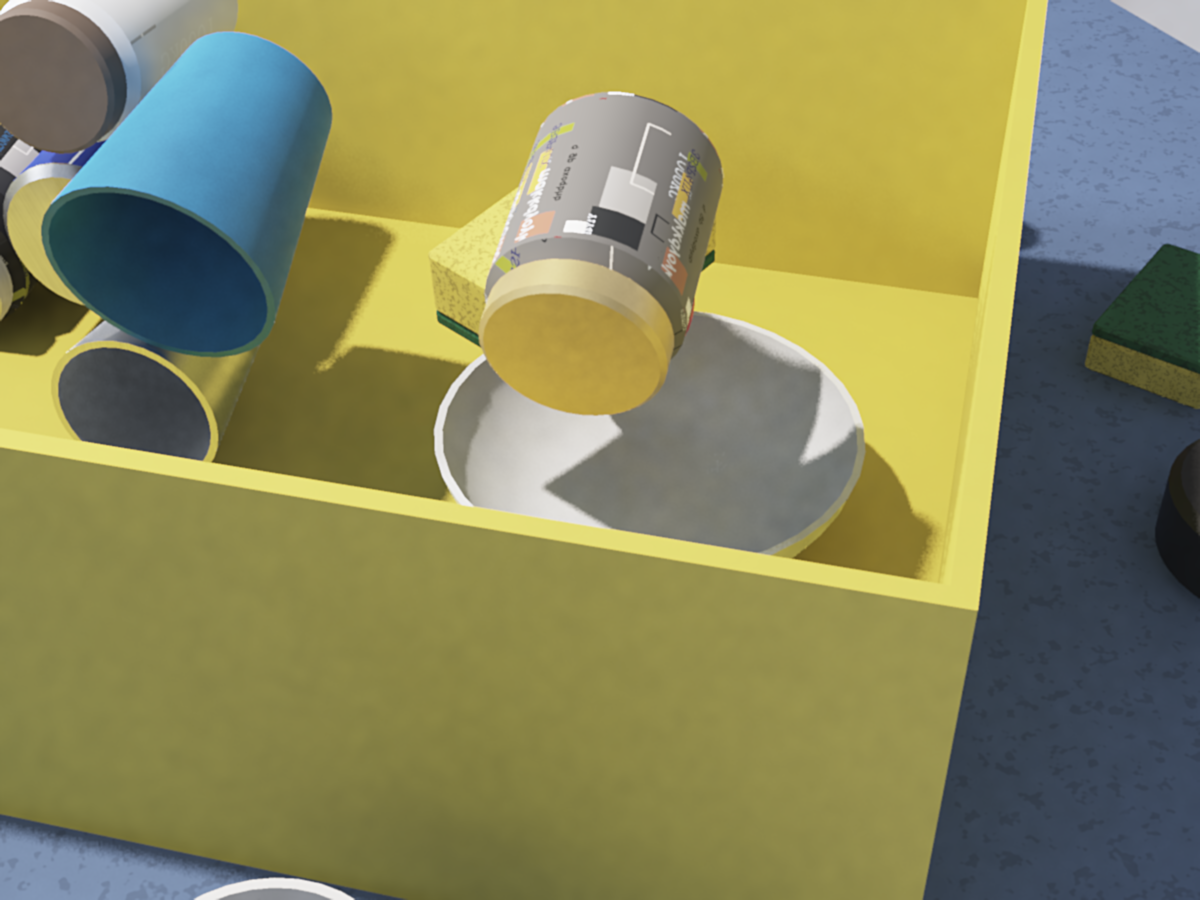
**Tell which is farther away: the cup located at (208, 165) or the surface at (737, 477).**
surface at (737, 477)

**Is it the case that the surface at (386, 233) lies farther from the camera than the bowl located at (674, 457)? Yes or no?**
yes

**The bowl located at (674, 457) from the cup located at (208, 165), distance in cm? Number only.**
22.9

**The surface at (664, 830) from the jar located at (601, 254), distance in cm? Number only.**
17.9

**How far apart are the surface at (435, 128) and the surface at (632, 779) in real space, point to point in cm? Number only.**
43.6

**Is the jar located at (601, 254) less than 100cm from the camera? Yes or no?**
yes

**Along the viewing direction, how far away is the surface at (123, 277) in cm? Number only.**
68.9

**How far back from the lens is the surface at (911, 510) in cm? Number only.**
71.9

